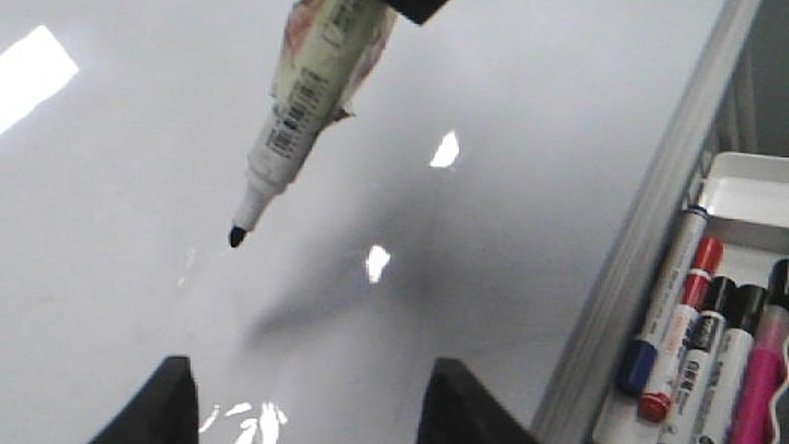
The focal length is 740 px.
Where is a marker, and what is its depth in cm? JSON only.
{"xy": [309, 111], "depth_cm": 18.8}
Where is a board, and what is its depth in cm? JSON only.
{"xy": [11, 321], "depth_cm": 21.5}
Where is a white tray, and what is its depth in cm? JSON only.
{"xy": [747, 177], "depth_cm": 57.6}
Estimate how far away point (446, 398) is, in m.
0.098
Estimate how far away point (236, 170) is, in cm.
26.3
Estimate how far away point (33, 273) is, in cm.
22.2
